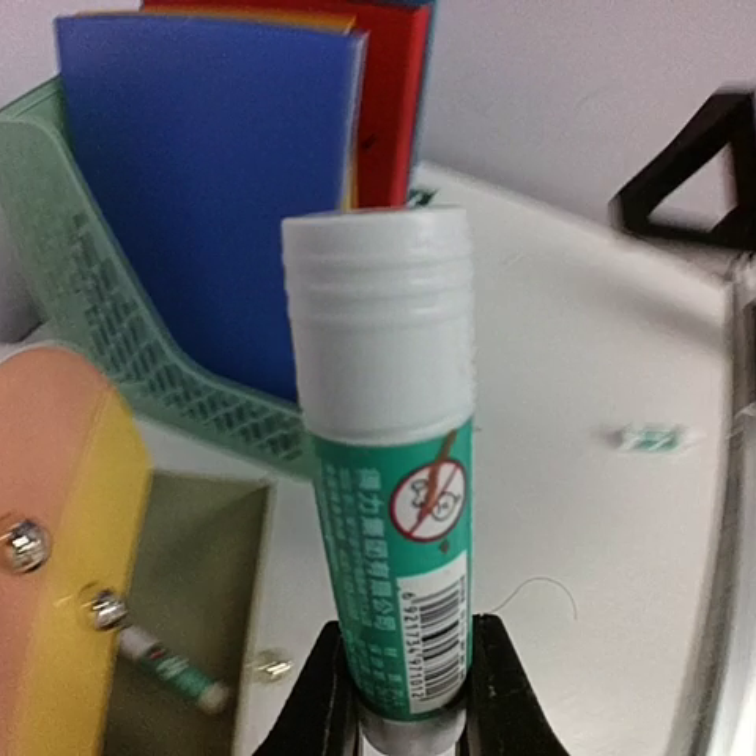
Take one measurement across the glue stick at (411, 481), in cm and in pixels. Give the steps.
Actual span ≈ 1.7 cm
Endpoints: (316, 488), (470, 477)
Apparent span = √((470 − 316)² + (488 − 477)²) = 154 px
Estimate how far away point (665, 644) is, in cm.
33.5
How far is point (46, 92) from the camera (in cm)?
29.0
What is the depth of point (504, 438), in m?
0.449
